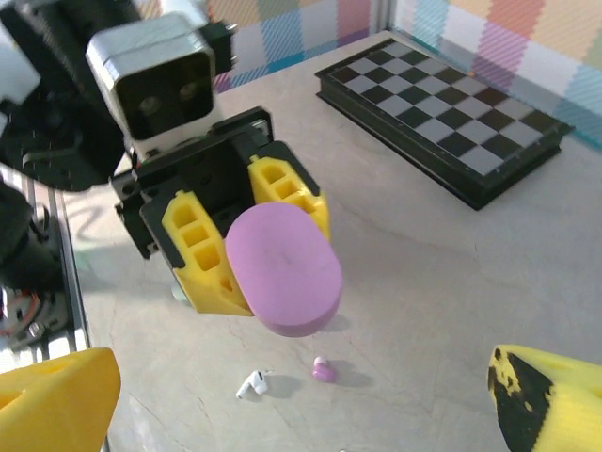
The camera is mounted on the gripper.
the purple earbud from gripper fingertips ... 29.5 centimeters
